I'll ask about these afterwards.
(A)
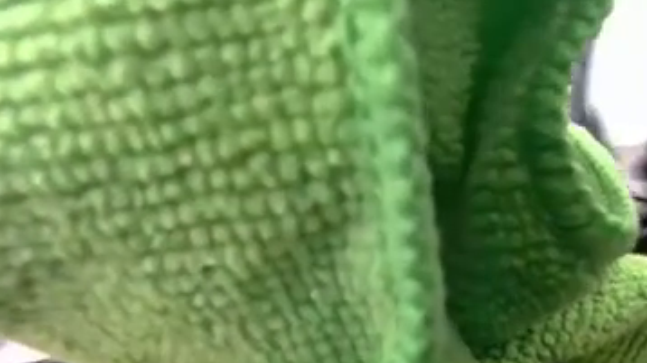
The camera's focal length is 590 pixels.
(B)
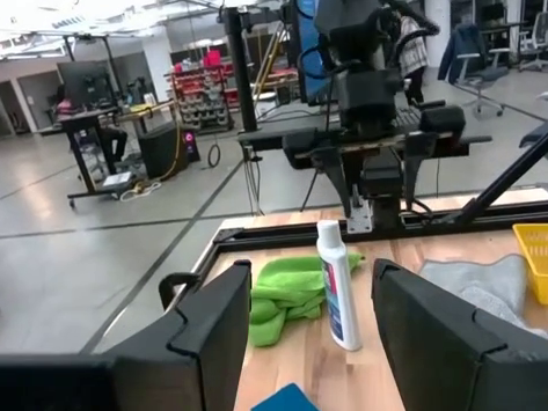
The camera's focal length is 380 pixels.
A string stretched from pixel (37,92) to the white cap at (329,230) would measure 6345 millimeters.
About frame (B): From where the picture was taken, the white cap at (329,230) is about 455 millimeters away.
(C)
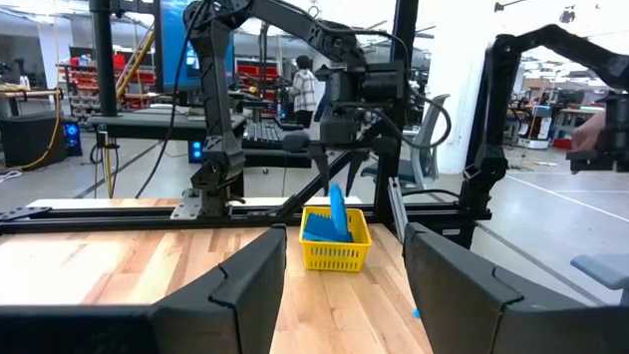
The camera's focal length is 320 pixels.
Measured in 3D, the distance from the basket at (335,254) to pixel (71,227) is 495 millimeters.
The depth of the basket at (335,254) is 501 millimeters.
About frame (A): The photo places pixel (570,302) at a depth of 78 millimeters.
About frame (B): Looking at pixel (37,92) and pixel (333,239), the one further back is pixel (37,92).
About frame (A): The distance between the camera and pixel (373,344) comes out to 69 millimeters.
